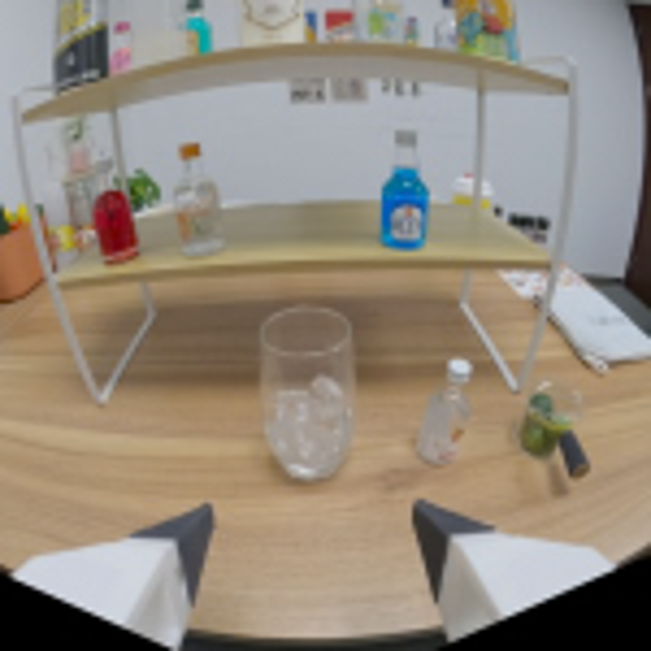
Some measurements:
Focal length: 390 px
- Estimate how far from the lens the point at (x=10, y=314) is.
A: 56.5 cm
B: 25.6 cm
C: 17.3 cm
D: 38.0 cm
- A: 56.5 cm
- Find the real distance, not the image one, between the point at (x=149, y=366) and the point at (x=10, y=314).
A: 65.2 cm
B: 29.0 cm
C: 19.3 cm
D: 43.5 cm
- D: 43.5 cm
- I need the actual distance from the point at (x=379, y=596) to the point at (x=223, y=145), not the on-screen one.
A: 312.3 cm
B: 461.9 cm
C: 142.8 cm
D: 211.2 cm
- D: 211.2 cm
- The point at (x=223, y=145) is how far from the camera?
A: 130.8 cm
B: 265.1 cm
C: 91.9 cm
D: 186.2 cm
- D: 186.2 cm
